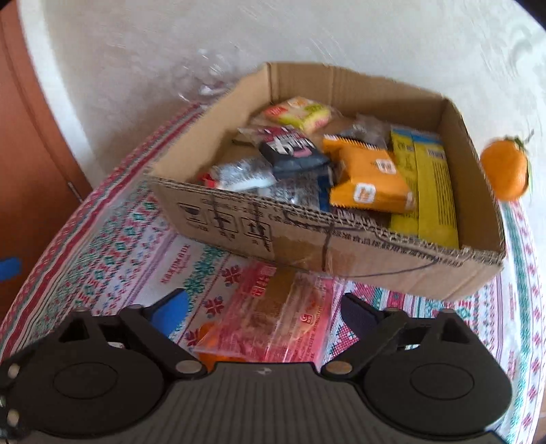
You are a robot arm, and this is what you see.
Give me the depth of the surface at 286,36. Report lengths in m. 0.29
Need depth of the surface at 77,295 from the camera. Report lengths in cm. 19
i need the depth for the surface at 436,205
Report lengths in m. 0.19
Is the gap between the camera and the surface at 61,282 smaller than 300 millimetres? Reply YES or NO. YES
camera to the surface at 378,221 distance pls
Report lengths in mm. 191
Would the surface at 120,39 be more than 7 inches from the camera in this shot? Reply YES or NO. YES
